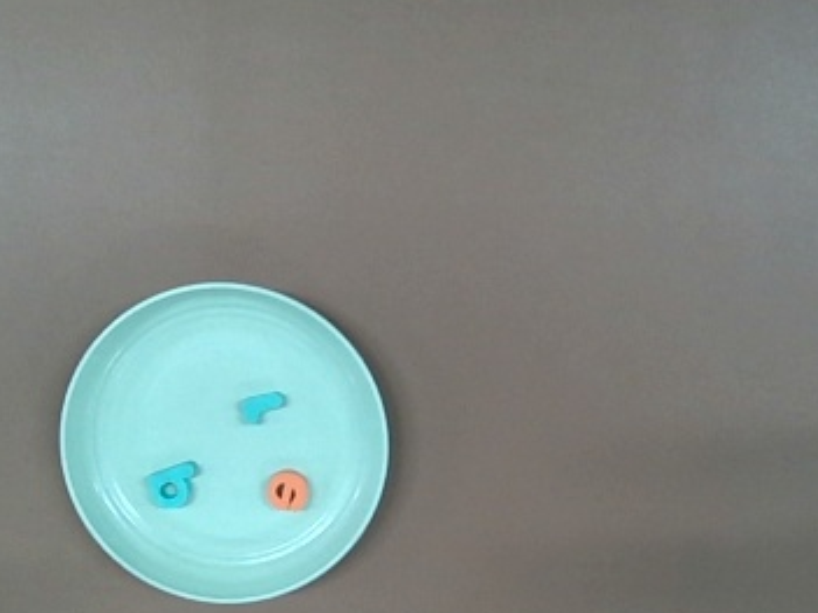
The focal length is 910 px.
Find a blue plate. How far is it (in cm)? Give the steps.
Location: (215, 390)
Edge pixels: (61, 442), (388, 442)
Size in pixels = 388 - 61 = 327 px
True size: about 19.9 cm
Distance = focal length * true size / size in pixels = 910 * 19.9 / 327 = 55.4 cm
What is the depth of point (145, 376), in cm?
55.8
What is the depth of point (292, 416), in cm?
56.3
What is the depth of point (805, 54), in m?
0.530
